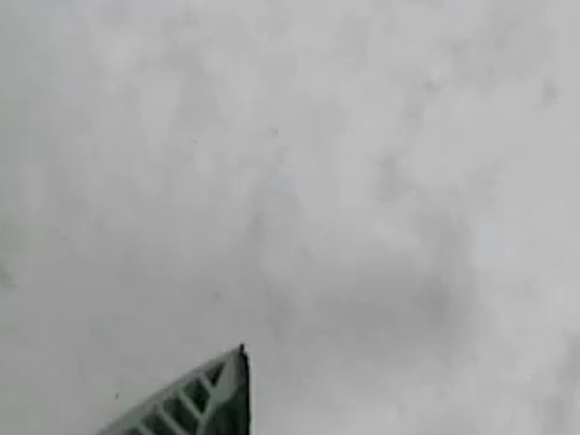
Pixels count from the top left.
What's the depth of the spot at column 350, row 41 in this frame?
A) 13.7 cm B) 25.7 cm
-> A)
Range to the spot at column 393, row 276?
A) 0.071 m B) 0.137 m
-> B)
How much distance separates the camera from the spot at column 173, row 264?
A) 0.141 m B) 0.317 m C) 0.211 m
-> A)
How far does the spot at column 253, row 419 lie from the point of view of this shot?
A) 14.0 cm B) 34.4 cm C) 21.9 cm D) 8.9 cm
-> A)
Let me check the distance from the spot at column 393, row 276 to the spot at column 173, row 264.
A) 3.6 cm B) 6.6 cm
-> A)
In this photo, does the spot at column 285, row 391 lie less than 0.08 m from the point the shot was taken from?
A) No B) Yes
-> A)
